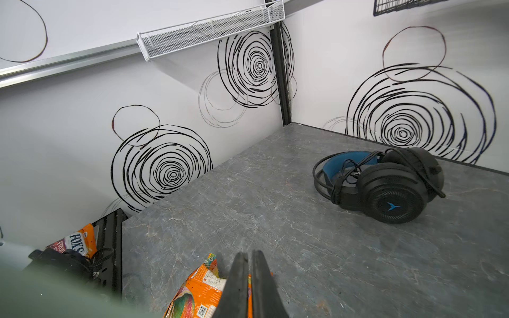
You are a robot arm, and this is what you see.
Query: Viewing the camera frame correctly, on which side of the gripper is the black headphones seen at (400, 182), left or right? Format: JSON
Result: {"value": "right"}
Query: If x-coordinates increased from the right edge toward the left edge, would the black headphones seen at (400, 182) have a lower x-coordinate than the QR code seen at (202, 307)? Format: JSON
Result: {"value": "yes"}
